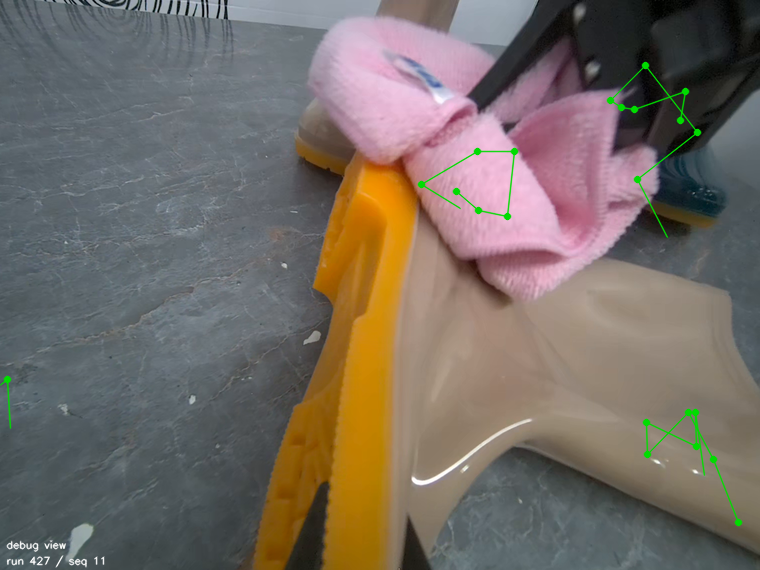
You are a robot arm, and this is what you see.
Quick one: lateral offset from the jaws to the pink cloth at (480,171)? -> It's 47 mm right.
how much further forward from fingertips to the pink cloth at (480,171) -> I'd say 76 mm.
